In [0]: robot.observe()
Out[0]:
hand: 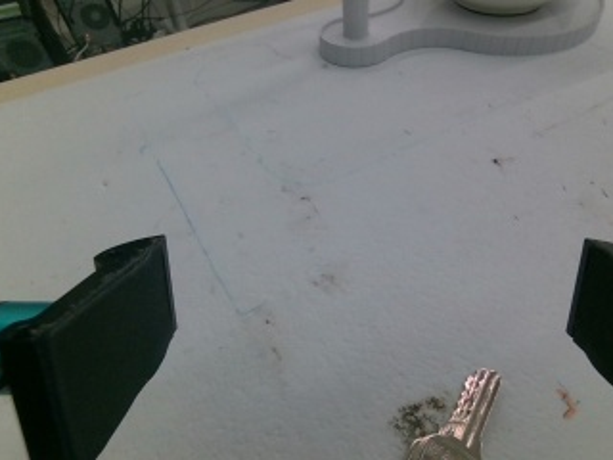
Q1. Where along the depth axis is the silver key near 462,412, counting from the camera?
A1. 150 mm

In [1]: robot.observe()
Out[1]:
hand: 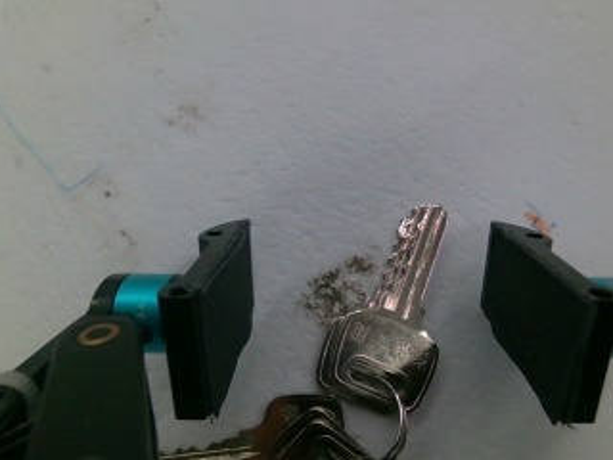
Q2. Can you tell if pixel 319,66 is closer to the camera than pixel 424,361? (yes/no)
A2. no

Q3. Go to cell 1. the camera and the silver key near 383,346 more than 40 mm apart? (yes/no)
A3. yes

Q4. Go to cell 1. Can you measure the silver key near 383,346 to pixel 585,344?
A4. 47 mm

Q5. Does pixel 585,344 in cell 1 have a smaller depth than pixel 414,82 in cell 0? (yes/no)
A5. yes

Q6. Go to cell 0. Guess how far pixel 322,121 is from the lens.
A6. 275 mm

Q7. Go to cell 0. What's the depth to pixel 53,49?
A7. 1311 mm

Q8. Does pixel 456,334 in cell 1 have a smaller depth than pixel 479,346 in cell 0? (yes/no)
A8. yes

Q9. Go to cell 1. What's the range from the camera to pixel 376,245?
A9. 113 mm

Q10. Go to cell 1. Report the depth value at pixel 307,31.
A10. 135 mm

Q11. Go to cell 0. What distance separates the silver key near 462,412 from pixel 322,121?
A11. 193 mm

